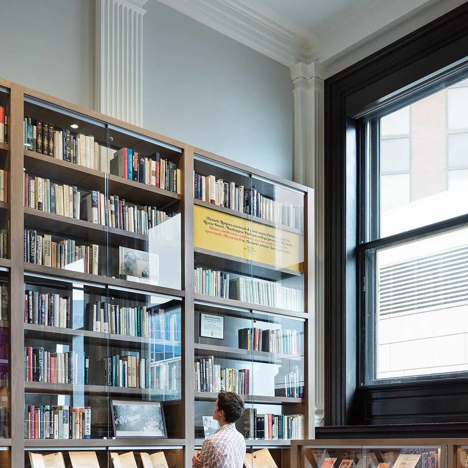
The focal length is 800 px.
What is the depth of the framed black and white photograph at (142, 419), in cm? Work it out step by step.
Edge pixels: (112, 418), (163, 418)
Real size ≈ 31.1 cm
Size in the image = 163 − 112 = 51 px
Depth = focal length × real size ÷ size in the image = 800 × 31.1 ÷ 51 = 487.8 cm
